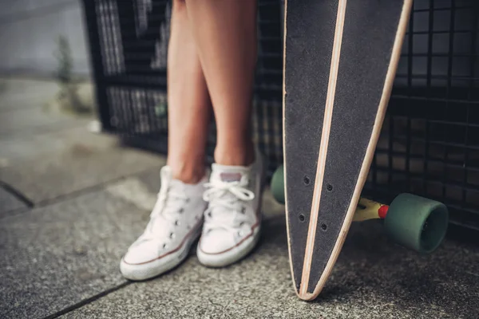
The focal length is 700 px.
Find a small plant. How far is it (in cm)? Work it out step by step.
Position in the image: (68, 79)
Edges: (58, 37), (75, 112)
Apparent size = sqrt((75 - 58)**2 + (112 - 37)**2) = 77 px
Physical size ~ 27.1 cm
Distance = focal length * physical size / apparent size = 700 * 27.1 / 77 = 246.4 cm
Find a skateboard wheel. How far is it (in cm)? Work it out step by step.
Position in the image: (417, 222)
Edges: (387, 212), (445, 232)
Apparent size = sqrt((445 - 387)**2 + (232 - 212)**2) = 61 px
Physical size ~ 8.3 cm
Distance = focal length * physical size / apparent size = 700 * 8.3 / 61 = 95.2 cm
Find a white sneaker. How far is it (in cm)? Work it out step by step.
Position in the image: (231, 214)
Edges: (218, 266), (256, 151)
Apparent size = sqrt((256 - 218)**2 + (266 - 151)**2) = 121 px
Physical size ~ 19.1 cm
Distance = focal length * physical size / apparent size = 700 * 19.1 / 121 = 110.5 cm
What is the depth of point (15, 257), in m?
1.176
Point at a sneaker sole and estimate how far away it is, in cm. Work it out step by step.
Position in the image: (160, 262)
Edges: (125, 277), (200, 234)
Apparent size = sqrt((200 - 125)**2 + (277 - 234)**2) = 86 px
Physical size ~ 13.3 cm
Distance = focal length * physical size / apparent size = 700 * 13.3 / 86 = 108.3 cm
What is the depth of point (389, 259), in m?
1.060
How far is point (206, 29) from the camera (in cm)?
103.6
